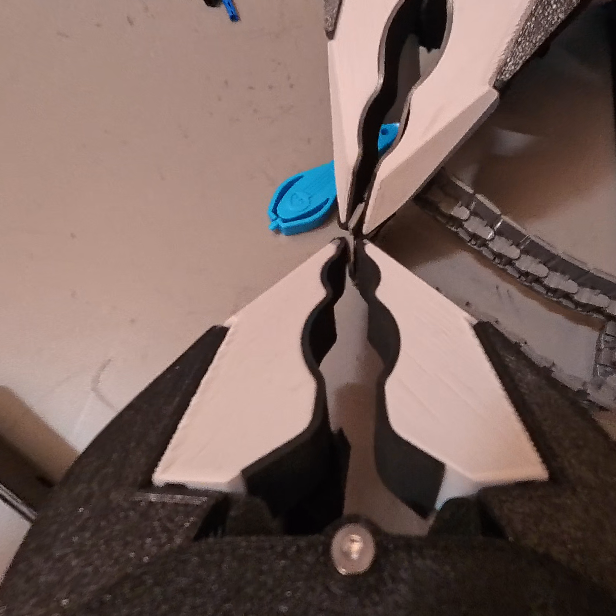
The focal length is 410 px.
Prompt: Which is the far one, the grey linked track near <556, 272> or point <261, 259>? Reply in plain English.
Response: point <261, 259>

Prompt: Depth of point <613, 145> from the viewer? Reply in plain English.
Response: Approximately 197 millimeters.

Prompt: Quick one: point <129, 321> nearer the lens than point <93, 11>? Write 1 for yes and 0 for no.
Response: 1

